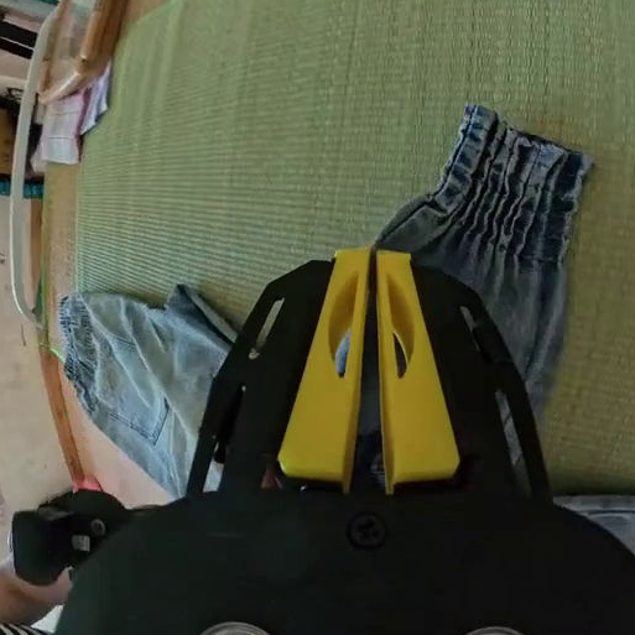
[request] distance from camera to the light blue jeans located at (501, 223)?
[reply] 170 mm
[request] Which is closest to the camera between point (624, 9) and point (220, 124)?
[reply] point (624, 9)
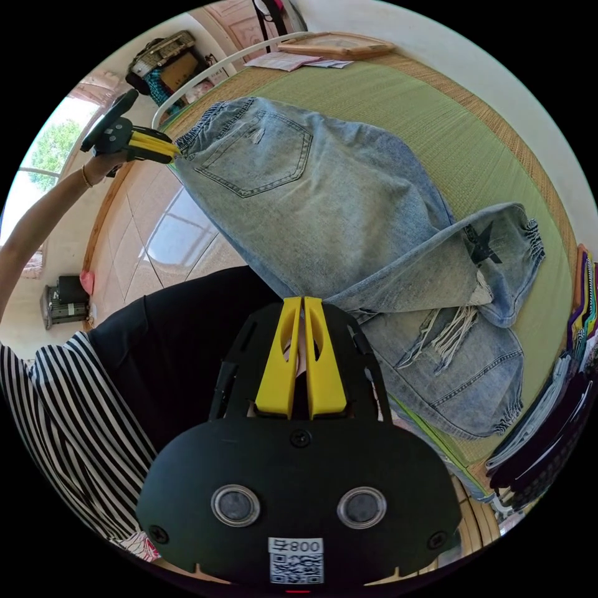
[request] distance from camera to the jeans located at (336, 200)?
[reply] 192 mm
